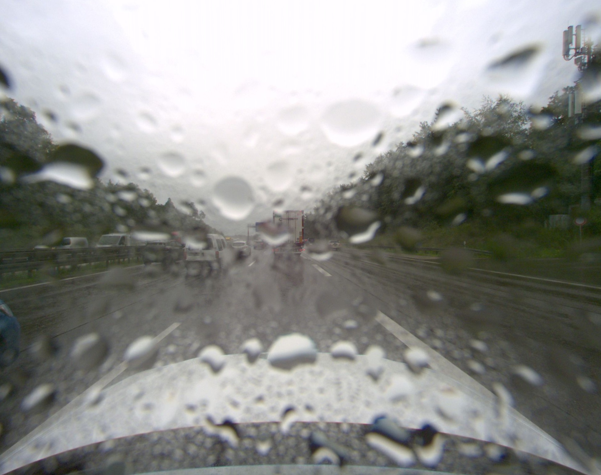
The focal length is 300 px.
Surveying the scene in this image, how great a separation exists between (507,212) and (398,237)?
17879 mm

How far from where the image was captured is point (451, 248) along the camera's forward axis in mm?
27436

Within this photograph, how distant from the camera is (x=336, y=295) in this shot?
8.21m

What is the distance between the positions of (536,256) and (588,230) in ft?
17.8

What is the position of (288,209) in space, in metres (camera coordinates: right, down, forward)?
(-1.10, -2.30, 25.50)

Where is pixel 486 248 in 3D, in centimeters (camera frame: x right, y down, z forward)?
(1504, 92, 2595)

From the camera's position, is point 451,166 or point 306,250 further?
point 451,166

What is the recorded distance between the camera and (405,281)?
36.1ft

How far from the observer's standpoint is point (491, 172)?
28049mm

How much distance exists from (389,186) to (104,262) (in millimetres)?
51053

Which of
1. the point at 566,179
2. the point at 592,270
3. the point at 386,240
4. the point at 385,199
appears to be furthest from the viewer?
the point at 385,199

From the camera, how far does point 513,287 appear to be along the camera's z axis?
31.1 ft

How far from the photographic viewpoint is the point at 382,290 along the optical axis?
904 cm

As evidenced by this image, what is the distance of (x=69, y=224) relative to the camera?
6637cm

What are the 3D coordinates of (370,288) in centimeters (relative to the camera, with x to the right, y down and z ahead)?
(208, 153, 930)

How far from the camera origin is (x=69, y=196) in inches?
2844

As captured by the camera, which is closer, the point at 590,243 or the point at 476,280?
the point at 476,280

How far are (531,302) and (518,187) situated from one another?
23326mm

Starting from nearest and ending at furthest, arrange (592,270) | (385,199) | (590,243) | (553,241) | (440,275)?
(440,275)
(592,270)
(590,243)
(553,241)
(385,199)

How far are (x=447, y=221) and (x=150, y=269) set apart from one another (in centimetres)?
3517

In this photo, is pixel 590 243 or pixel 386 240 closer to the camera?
pixel 590 243

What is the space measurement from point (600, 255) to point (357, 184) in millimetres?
56526

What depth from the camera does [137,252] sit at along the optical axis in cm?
1743
